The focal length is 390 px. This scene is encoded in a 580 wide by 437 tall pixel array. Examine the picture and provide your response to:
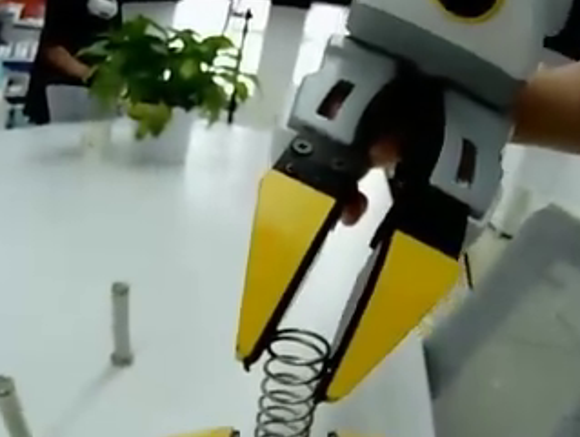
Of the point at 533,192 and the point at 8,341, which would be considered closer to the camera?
the point at 8,341

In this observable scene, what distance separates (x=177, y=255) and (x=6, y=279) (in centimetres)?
18.2

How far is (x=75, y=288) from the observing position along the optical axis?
0.962 ft

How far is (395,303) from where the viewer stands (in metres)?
0.089

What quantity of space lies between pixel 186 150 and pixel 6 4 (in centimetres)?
460.9

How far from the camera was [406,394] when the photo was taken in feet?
0.815

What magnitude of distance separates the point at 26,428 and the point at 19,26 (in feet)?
15.107

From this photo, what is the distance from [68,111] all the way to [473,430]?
4.853ft

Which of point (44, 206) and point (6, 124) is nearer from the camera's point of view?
point (44, 206)

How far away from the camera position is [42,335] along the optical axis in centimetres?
22.6

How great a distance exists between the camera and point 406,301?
3.53 inches

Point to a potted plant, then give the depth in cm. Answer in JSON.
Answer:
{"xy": [162, 73], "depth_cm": 73.7}

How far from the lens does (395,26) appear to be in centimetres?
13.2

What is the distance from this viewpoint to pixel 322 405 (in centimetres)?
22.6

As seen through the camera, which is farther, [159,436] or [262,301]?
[159,436]

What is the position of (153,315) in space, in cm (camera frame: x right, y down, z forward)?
(-10.8, 7.5, 28.5)

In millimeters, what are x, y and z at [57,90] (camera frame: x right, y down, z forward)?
(-843, -485, 1172)

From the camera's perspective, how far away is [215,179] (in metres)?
0.751
